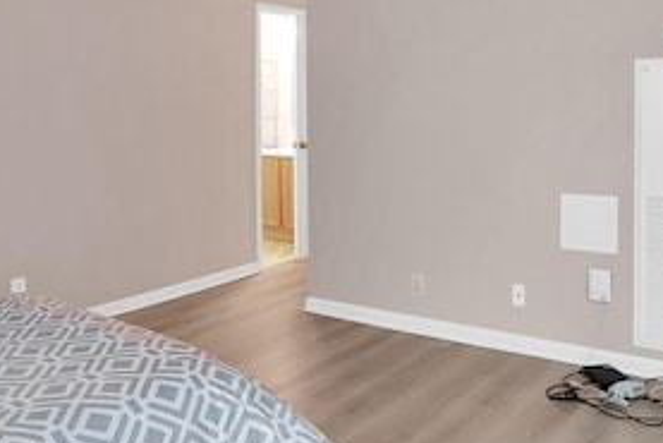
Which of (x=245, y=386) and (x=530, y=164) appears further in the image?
(x=530, y=164)

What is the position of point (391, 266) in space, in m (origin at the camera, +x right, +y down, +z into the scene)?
(0.35, 0.26, 4.29)

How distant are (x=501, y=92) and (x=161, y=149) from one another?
2.24m

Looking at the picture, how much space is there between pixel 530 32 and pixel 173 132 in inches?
94.8

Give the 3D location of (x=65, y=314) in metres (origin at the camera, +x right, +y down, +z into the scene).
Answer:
(-0.83, 0.30, 2.50)

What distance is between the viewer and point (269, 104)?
793 centimetres

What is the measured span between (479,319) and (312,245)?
3.84 ft

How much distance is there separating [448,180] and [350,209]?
2.21ft

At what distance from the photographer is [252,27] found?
5.49m

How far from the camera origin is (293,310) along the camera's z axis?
4.74 metres

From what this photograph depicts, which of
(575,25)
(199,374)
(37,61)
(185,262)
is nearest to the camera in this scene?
(199,374)

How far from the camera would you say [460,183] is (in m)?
3.97

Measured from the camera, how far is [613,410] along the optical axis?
3044mm

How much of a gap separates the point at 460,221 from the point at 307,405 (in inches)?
52.8

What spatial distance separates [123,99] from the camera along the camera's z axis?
465 centimetres

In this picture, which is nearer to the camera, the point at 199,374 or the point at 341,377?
the point at 199,374

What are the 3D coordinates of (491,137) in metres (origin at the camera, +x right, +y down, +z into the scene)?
(0.83, -0.43, 3.83)

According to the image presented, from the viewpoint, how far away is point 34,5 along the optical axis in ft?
13.7

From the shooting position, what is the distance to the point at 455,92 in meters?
3.93

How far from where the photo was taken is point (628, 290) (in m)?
3.44

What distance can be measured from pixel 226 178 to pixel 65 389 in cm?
359

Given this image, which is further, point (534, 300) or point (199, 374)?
point (534, 300)

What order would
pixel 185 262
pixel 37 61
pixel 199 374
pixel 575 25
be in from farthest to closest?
pixel 185 262, pixel 37 61, pixel 575 25, pixel 199 374
